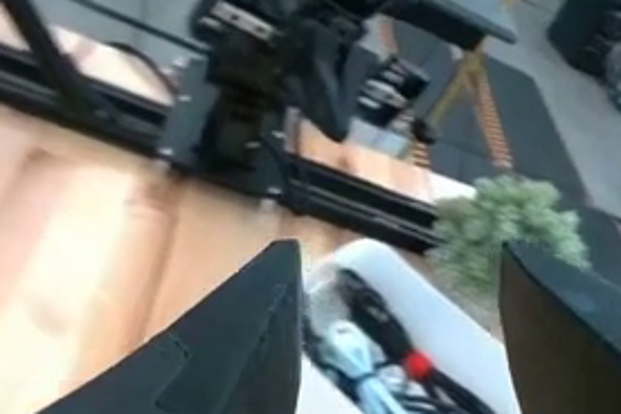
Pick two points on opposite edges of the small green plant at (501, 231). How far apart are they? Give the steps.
True span: about 12.9 cm
Endpoints: (436, 247), (573, 214)
Apparent span = sqrt((573 - 436)^2 + (247 - 214)^2) = 141 px
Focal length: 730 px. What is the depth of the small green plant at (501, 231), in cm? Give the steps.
Distance = focal length * true span / apparent span = 730 * 12.9 / 141 = 66.8 cm
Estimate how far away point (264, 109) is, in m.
0.679
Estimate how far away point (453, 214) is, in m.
0.666
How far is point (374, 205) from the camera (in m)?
0.765
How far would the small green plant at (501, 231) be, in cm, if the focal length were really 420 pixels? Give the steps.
Distance = focal length * true span / apparent span = 420 * 12.9 / 141 = 38.4 cm
